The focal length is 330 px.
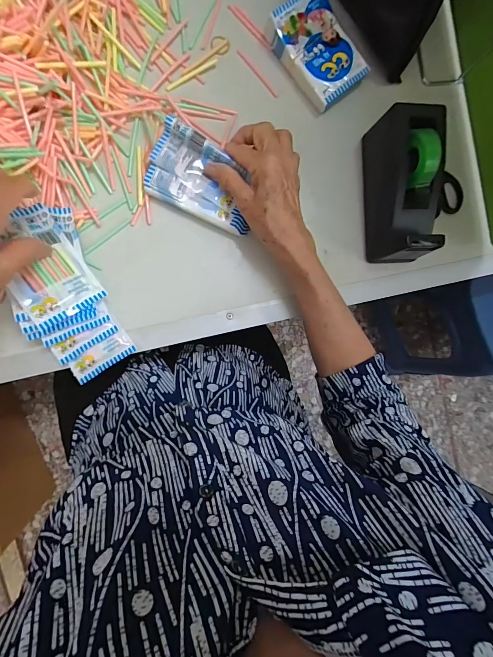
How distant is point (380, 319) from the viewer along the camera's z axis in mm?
1054

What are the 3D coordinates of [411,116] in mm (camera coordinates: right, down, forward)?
(163, -209, 319)

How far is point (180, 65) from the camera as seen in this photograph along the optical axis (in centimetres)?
35.2

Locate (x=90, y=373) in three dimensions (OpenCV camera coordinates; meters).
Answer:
(-0.162, 0.046, 0.347)

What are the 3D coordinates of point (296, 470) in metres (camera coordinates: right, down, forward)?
(0.042, 0.119, 0.277)

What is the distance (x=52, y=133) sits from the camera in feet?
1.046

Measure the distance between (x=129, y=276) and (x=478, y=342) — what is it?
73.1 cm

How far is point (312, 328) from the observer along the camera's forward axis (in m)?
0.358

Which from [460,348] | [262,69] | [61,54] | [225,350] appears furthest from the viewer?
[460,348]

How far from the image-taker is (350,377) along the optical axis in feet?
1.152

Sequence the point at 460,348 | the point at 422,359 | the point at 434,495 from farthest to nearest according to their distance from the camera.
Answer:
the point at 422,359 > the point at 460,348 > the point at 434,495

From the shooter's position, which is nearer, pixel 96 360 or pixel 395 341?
pixel 96 360

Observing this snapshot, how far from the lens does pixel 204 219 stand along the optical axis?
35.6cm

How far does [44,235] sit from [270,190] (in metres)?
0.215

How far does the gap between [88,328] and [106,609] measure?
23.1cm

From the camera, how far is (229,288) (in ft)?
1.238

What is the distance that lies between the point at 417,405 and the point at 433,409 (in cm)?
5.9

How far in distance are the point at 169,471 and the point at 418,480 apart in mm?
201

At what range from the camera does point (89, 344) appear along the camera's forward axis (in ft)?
1.123

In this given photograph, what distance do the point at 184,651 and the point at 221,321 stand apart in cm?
26.5

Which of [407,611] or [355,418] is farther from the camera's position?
[355,418]

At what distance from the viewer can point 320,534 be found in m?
0.222
